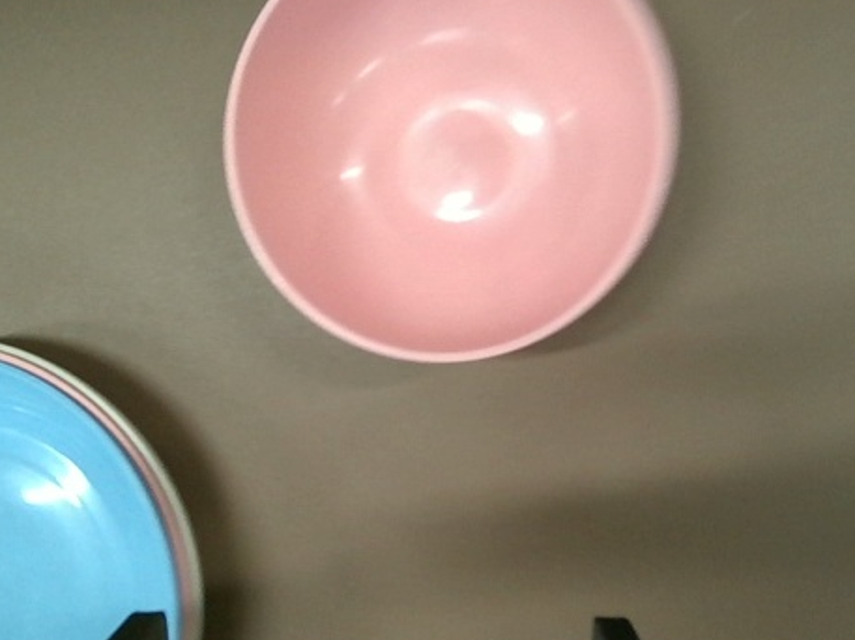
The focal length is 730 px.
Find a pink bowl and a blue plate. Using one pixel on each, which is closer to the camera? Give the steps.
Pink bowl: pixel (453, 124), depth ≈ 25.8 cm
Blue plate: pixel (0, 538), depth ≈ 30.3 cm
Depths: 25.8 < 30.3
Closer to the camera: pink bowl
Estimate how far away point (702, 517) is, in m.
0.269
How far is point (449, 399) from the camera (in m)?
0.278
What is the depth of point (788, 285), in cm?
25.6
